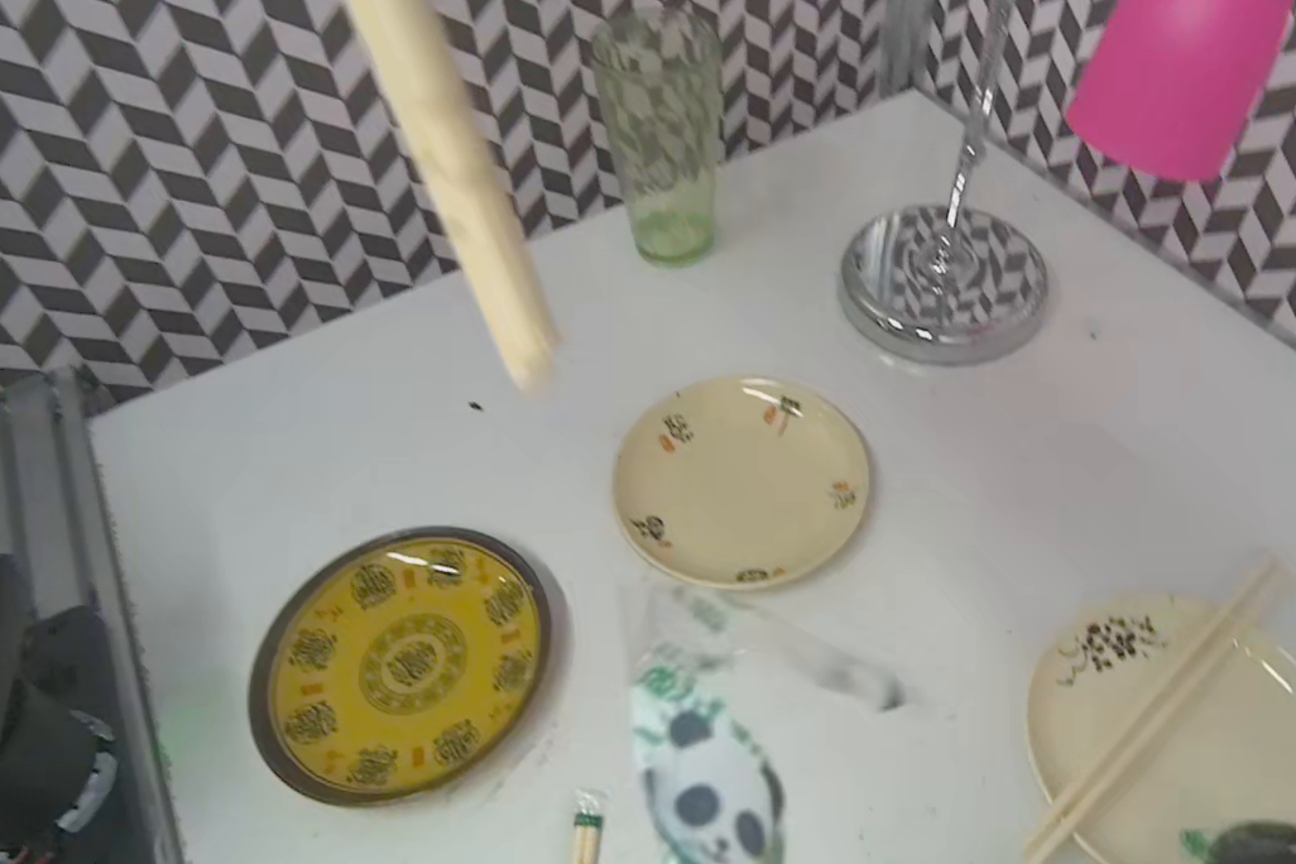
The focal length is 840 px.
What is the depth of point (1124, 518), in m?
0.518
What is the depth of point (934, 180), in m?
0.735
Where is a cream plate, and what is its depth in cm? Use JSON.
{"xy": [742, 480], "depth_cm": 53.1}
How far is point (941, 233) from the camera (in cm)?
64.4
